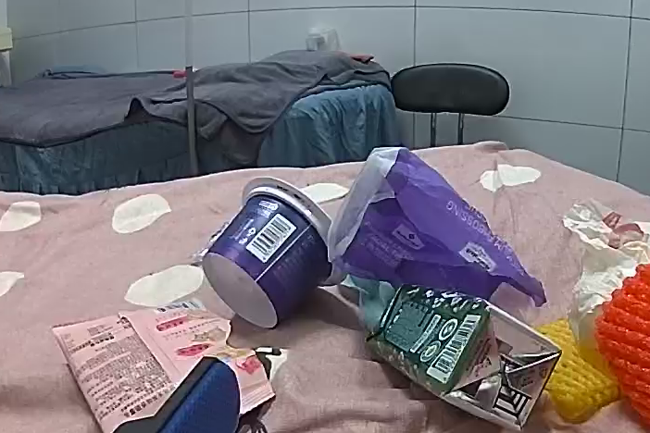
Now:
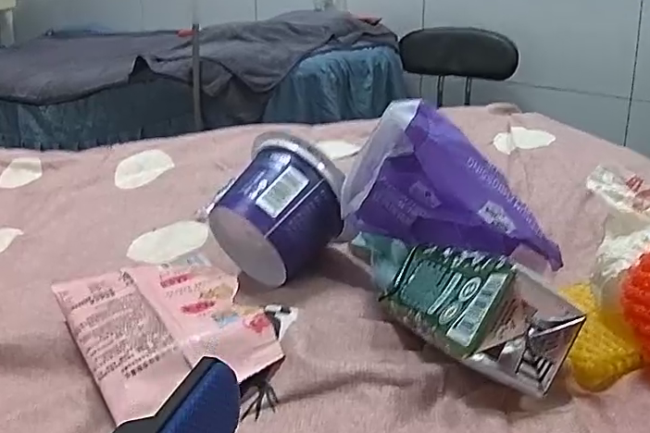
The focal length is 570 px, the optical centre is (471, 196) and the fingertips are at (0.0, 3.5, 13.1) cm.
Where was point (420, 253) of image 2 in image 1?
[404, 295]
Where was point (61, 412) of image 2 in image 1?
out of view
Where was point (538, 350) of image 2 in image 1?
[514, 385]
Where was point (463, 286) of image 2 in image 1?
[442, 326]
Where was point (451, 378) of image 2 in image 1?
[435, 414]
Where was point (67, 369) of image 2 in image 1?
[69, 409]
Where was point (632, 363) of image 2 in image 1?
[610, 395]
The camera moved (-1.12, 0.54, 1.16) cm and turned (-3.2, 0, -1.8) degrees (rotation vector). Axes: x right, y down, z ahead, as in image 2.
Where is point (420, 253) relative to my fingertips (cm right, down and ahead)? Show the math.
Match in image 1: (404, 295)
Lens distortion: small
Without the rotation = (404, 295) rotated by (3.2, 0, 1.8) degrees = (402, 260)
Shift in x = 402 - 420 = -18 px
Pixels from centre = 402 - 471 = -69 px
Depth = (focal length * move right - pixels from centre * move ahead) / shift = (570 * (-1.12) - (-69) * 1.16) / (-18) = (-638.4 - (-80.04)) / (-18) = -558.36 / (-18) = 31.0 cm
Right of the camera = (x - centre x) * depth / focal length = (420 - 471) * 31.0 / 570 = -2.8 cm
Down from the camera = (y - centre y) * depth / focal length = (253 - 196) * 31.0 / 570 = 3.1 cm
From the fingertips = (right, down, depth) - fingertips = (-2.8, 3.1, 31.0) - (0.0, 3.5, 13.1) = (-2.8, -0.4, 17.9) cm
Between the fingers? no
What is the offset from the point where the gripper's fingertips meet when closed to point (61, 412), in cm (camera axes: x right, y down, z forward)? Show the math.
Match in image 1: out of view, so can't triangulate
Depth ≈ 21.1 cm
Right of the camera ≈ -20.1 cm
Down from the camera ≈ 10.6 cm
From the fingertips = (right, down, depth) - fingertips = (-20.1, 10.6, 21.1) - (0.0, 3.5, 13.1) = (-20.1, 7.1, 8.0) cm
Between the fingers? no
